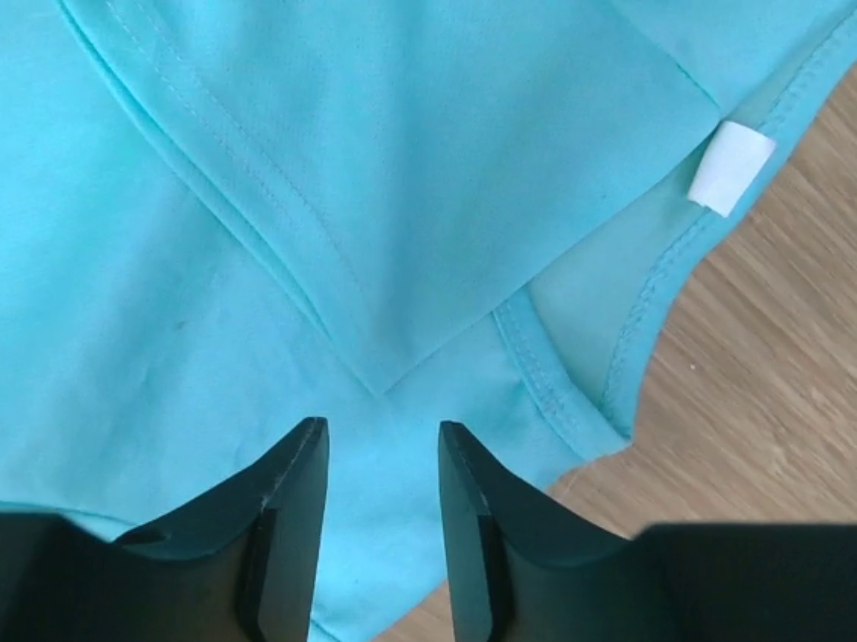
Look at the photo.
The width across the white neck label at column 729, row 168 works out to 2 centimetres.
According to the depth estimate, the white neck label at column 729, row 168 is 18 centimetres from the camera.
